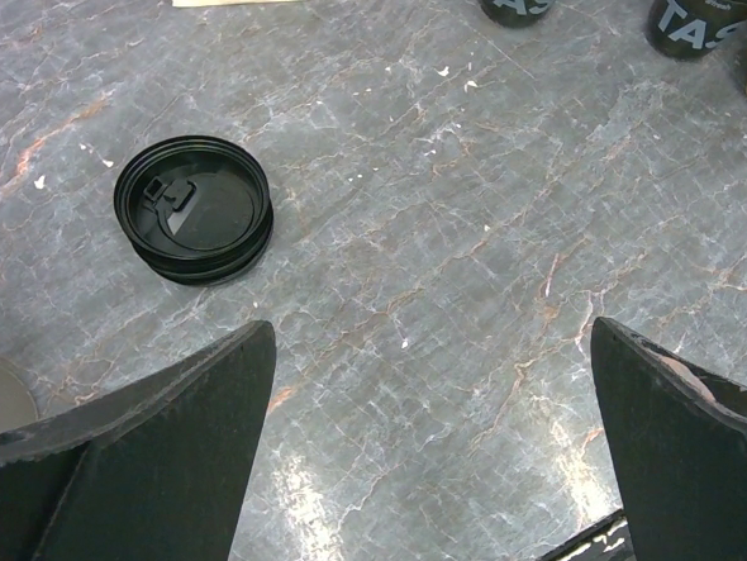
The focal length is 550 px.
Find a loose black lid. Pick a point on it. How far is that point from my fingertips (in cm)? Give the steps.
Where the fingertips would meet: pixel (430, 331), depth ≈ 14.9 cm
Loose black lid: pixel (194, 208), depth ≈ 35.5 cm
Ahead = object depth − fingertip depth = 35.5 − 14.9 = 20.6 cm
Right of the fingertips ≈ -15.7 cm
Down from the fingertips ≈ -5.4 cm
Straight-line distance = √(ahead² + right² + down²) = √(20.6² + (-15.7)² + (-5.4)²) = 26.5 cm
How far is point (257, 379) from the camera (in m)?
0.13
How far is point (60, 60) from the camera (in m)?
0.43
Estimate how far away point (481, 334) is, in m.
0.39
